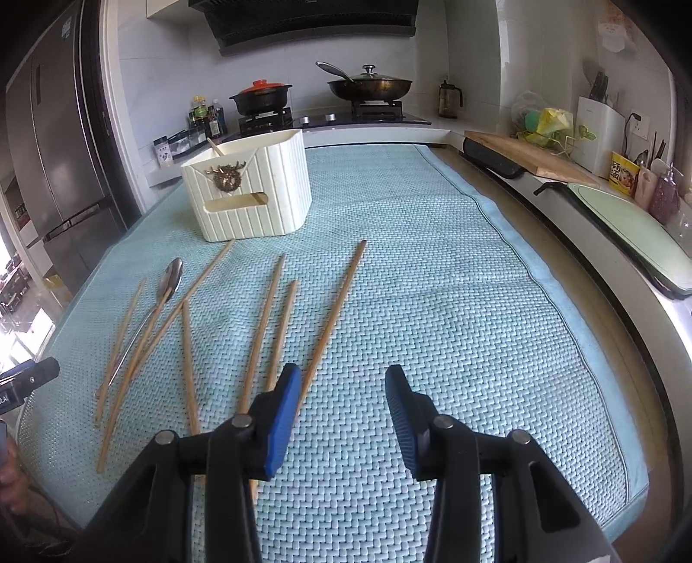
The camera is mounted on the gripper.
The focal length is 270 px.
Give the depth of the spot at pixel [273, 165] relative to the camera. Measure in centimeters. 27.5
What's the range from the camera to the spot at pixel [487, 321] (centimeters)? 21.4
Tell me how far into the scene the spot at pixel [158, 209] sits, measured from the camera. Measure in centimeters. 52.8
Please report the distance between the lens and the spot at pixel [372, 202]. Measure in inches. 15.0
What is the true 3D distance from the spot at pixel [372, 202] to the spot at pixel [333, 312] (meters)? 0.219
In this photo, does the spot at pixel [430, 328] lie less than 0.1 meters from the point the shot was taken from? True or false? false
